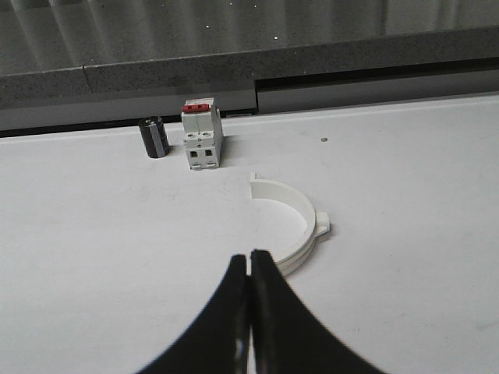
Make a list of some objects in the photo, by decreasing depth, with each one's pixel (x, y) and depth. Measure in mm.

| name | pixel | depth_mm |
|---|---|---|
| black cylinder | [152, 128] | 471 |
| white circuit breaker | [201, 120] | 439 |
| white curved plastic part | [288, 261] | 302 |

